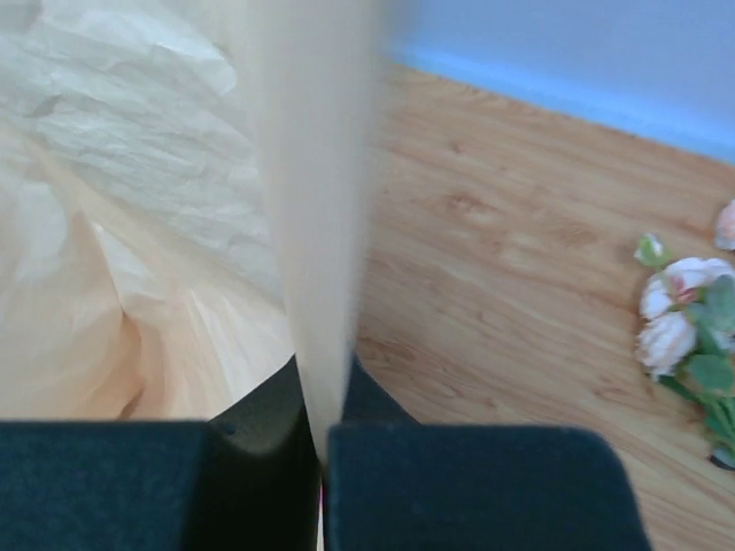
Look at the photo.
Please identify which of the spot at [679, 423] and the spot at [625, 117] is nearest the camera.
the spot at [679, 423]
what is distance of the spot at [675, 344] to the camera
around 41.7 cm
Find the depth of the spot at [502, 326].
around 48.2 cm
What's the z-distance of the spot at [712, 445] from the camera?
around 42.9 cm
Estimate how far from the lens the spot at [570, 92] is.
around 56.2 cm
